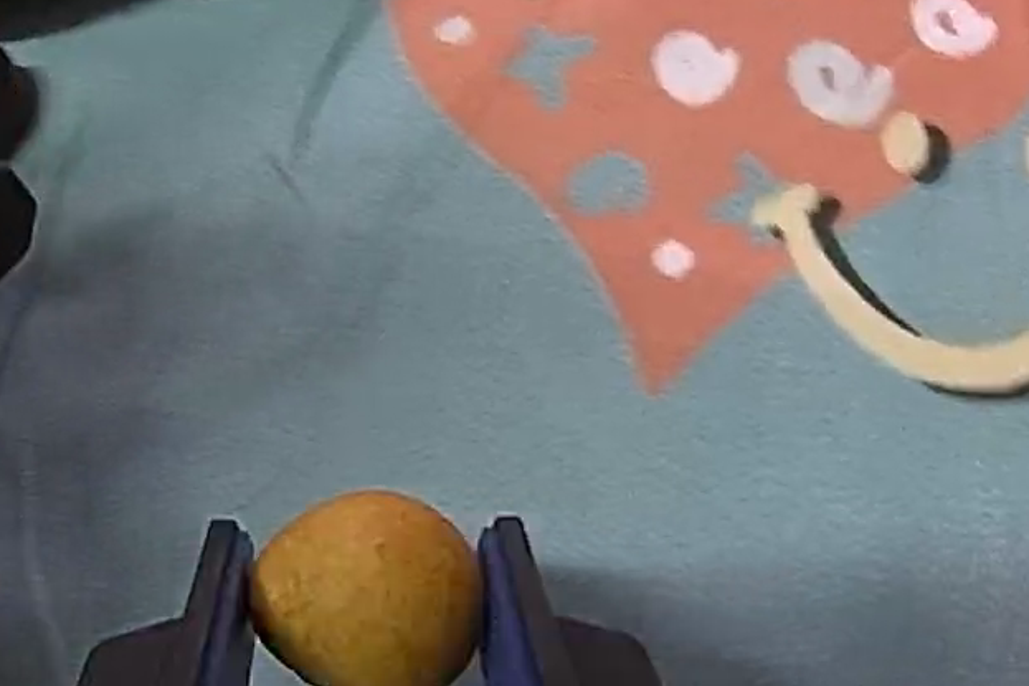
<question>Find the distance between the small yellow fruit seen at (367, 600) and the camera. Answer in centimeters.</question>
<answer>10.1</answer>
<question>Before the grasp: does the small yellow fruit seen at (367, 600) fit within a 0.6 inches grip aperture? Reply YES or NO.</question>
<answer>NO</answer>
